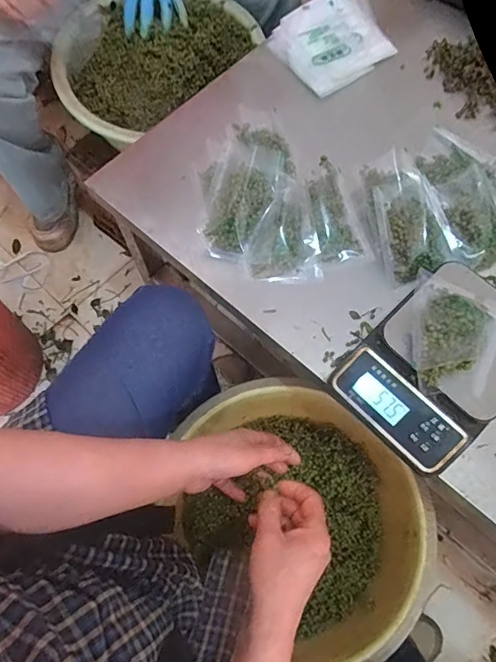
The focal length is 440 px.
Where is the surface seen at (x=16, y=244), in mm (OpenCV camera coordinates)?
(-587, -218, 1119)

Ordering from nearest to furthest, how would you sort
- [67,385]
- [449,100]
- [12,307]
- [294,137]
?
[67,385] < [294,137] < [449,100] < [12,307]

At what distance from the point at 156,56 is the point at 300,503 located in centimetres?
77.9

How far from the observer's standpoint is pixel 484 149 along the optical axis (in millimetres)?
657

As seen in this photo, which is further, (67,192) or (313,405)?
(67,192)

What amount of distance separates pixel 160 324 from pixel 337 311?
21.9 centimetres

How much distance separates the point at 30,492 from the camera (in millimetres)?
362

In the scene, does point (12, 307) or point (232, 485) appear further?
point (12, 307)

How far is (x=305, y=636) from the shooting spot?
0.57 metres

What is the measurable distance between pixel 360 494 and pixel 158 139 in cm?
59.0

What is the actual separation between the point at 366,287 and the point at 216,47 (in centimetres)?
57.8

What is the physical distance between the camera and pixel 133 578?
461 mm

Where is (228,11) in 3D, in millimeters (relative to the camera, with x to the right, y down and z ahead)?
(-38, -630, 895)

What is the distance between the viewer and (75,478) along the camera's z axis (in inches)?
14.79

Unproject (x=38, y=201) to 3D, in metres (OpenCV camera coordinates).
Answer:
(-0.439, -0.269, 0.927)

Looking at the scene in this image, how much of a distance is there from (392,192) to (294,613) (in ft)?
1.59

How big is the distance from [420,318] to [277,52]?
1.666 feet

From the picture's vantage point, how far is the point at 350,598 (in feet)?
1.95

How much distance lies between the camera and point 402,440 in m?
0.47

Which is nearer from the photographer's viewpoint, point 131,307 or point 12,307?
point 131,307

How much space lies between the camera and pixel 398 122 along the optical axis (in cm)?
68.0

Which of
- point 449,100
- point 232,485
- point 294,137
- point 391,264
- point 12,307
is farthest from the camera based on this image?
point 12,307

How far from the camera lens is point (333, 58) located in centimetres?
70.7
